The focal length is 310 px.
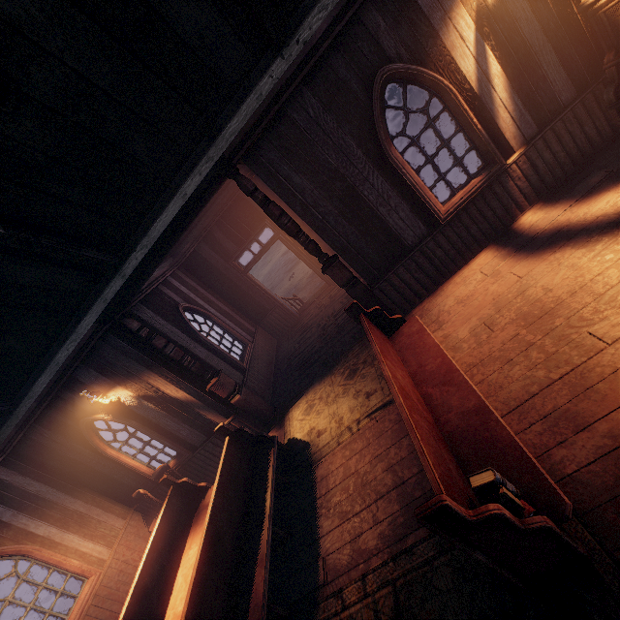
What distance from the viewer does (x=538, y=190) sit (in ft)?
15.8

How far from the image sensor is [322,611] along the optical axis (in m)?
3.26

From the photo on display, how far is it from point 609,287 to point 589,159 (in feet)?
8.90

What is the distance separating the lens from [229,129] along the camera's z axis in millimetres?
4254

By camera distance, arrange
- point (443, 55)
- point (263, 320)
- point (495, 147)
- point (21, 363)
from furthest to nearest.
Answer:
point (263, 320), point (21, 363), point (495, 147), point (443, 55)

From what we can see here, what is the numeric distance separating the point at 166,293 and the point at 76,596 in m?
6.19

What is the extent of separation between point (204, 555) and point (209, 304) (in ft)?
20.4

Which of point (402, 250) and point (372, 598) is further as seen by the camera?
point (402, 250)

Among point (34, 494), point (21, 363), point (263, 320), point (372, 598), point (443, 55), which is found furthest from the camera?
point (263, 320)

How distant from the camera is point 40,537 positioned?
20.0 ft

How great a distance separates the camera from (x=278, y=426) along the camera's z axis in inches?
257

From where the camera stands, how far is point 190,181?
450cm

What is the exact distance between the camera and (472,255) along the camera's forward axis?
5215mm

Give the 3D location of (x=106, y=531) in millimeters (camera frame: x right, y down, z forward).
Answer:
(-4530, 4918, 6887)

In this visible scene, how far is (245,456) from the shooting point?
17.2ft

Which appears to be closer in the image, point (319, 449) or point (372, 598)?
point (372, 598)

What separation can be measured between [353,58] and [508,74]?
2.13m

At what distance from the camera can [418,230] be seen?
5.04 meters

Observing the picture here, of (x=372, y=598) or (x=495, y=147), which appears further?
(x=495, y=147)

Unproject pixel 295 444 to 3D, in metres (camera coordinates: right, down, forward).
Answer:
(-0.25, 2.41, 5.58)

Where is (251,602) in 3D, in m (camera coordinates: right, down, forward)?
(-0.65, 3.21, 3.41)

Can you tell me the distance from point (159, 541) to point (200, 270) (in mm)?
6545

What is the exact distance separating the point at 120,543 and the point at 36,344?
4839mm
